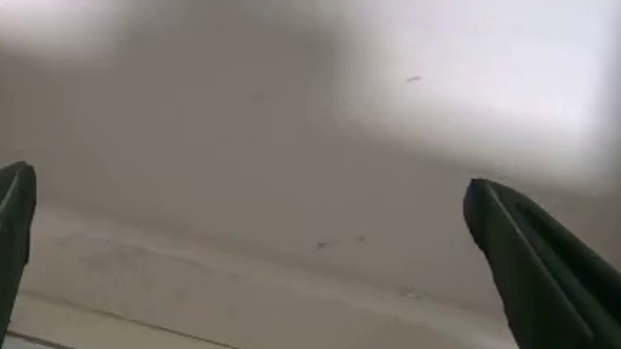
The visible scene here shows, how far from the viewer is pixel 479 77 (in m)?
0.281

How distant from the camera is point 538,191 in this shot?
27.8 centimetres

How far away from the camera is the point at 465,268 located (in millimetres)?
269

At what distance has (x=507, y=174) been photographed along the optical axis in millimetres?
277

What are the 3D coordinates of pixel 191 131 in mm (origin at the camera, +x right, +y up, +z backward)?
(-55, 20, -259)

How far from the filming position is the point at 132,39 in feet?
0.842

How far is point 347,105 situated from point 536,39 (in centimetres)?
9.4

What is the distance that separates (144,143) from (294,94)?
7.3 centimetres

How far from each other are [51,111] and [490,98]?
203 mm

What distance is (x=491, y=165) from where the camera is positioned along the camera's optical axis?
0.906 ft

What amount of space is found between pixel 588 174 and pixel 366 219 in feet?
0.338

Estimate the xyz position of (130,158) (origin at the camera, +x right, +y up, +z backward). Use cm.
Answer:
(-8.3, 0.8, -25.4)

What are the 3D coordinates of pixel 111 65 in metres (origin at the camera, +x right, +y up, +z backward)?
(-0.092, 0.051, -0.254)

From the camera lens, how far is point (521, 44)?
0.285 meters

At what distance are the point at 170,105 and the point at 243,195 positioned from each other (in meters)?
0.054

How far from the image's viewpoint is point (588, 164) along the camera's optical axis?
282 mm

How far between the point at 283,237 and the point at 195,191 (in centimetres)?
4.6

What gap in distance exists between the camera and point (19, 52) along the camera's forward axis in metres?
0.247
